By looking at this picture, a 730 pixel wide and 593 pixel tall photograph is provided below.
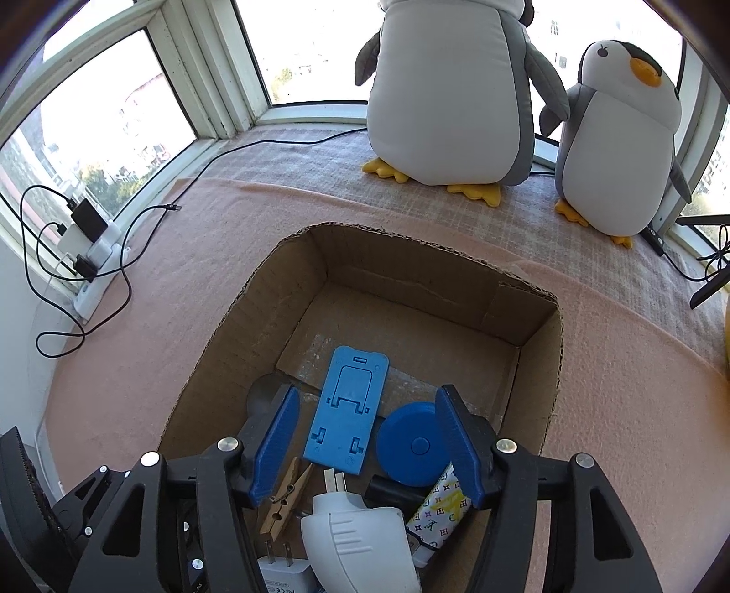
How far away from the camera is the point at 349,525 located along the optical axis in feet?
0.328

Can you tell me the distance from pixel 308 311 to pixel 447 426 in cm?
13.9

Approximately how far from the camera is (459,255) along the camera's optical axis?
14.0 cm

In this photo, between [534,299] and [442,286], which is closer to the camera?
[534,299]

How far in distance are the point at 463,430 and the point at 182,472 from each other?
0.090 meters

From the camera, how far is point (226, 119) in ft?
1.280

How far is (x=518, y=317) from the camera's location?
0.147m

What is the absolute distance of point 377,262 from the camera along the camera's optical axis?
0.587ft

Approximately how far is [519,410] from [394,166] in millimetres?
251

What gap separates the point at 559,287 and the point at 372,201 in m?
0.192

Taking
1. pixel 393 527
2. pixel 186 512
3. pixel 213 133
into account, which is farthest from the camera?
pixel 213 133

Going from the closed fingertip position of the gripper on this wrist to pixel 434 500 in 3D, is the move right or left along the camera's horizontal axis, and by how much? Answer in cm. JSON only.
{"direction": "right", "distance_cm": 3.3}

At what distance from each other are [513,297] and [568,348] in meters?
0.084

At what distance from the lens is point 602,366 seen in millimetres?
158

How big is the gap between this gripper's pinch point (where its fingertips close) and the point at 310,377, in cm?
6.5

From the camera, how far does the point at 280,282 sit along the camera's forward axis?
176mm

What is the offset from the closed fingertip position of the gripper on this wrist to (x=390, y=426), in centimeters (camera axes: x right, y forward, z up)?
(1.2, 1.8, -2.4)

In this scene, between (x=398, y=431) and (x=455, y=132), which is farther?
(x=455, y=132)

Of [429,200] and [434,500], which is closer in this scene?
[434,500]

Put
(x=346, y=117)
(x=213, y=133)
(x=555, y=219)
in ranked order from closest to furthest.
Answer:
(x=555, y=219), (x=346, y=117), (x=213, y=133)

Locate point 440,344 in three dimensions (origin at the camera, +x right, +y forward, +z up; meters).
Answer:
(0.049, 0.181, -0.018)

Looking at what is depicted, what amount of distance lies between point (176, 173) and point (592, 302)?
0.622 m

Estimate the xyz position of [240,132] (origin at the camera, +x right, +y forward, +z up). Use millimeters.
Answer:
(-243, 420, 356)

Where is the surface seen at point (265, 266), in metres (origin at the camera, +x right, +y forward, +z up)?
(-0.061, 0.161, 0.031)

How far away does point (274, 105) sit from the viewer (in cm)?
40.5

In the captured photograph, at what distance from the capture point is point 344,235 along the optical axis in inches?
6.61

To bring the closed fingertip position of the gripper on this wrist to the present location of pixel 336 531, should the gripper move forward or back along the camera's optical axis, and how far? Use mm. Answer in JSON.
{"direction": "back", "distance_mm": 32}
